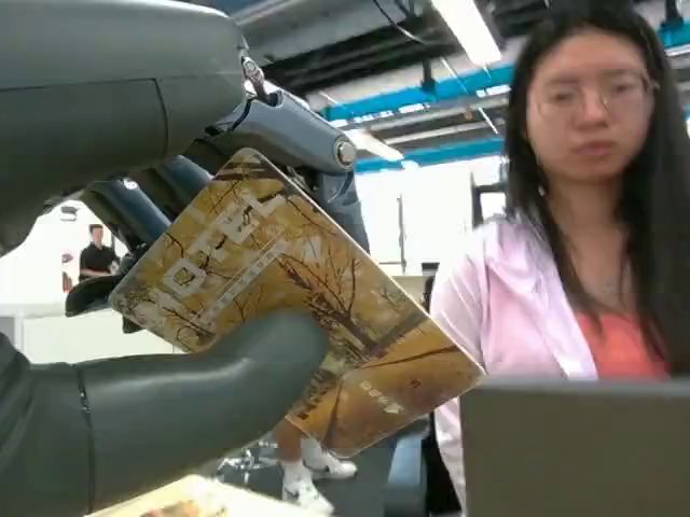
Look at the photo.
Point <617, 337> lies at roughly 54.9 cm from the camera.
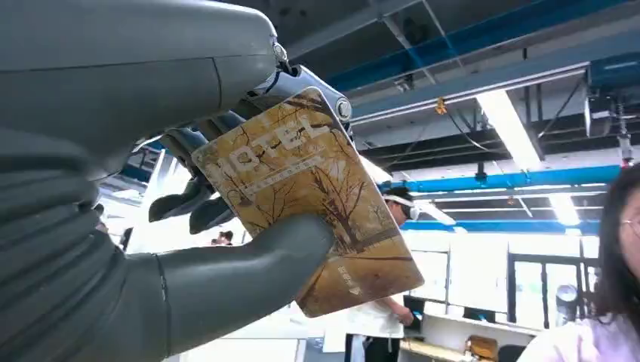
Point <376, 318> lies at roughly 166.2 cm from the camera.
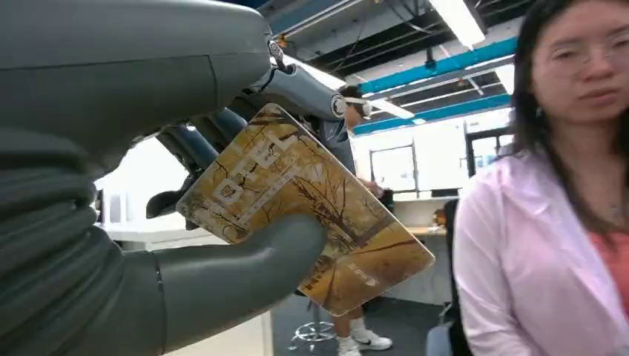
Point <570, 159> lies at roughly 49.9 cm from the camera.
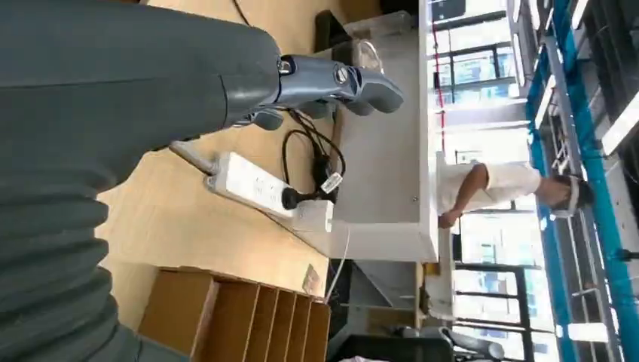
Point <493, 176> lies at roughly 171.3 cm from the camera.
